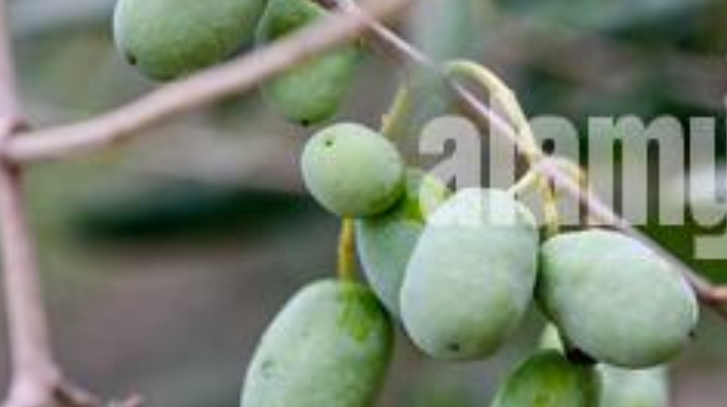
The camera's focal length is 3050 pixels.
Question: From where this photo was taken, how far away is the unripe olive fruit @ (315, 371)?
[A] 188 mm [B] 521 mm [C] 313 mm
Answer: C

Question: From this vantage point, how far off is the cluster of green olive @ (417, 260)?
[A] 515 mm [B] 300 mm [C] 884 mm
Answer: B

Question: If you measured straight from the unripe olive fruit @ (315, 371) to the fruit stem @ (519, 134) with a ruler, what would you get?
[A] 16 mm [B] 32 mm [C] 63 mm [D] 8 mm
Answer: B

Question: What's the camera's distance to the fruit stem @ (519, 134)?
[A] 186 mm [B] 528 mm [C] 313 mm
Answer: C

